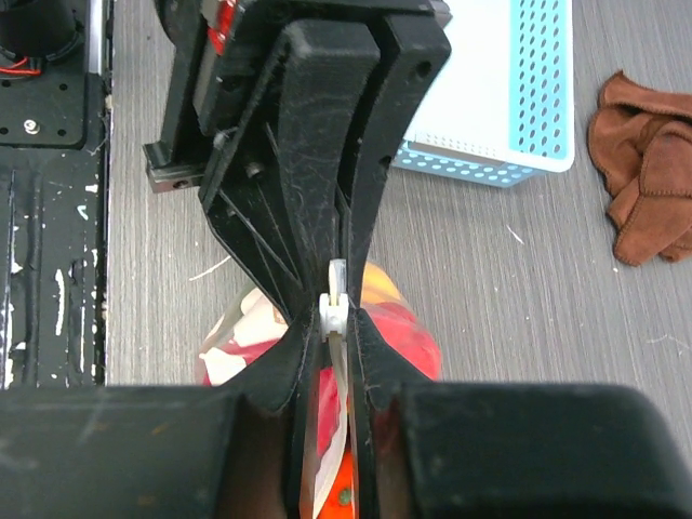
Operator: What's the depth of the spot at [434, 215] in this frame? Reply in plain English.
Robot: Along the camera's viewing axis, the spot at [434, 215] is 40.8 cm out.
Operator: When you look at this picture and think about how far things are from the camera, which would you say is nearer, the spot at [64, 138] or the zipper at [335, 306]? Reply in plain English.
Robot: Of the spot at [64, 138] and the zipper at [335, 306], nearest the camera position is the zipper at [335, 306].
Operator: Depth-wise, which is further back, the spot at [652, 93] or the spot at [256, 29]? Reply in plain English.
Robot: Of the spot at [652, 93] and the spot at [256, 29], the more remote from the camera is the spot at [652, 93].
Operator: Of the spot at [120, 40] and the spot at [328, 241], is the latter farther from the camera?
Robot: No
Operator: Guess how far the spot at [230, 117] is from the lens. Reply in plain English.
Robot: From the look of it, the spot at [230, 117] is 12.3 cm from the camera.
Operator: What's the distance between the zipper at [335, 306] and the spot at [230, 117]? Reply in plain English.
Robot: A straight line from the zipper at [335, 306] to the spot at [230, 117] would be 6.6 cm long.
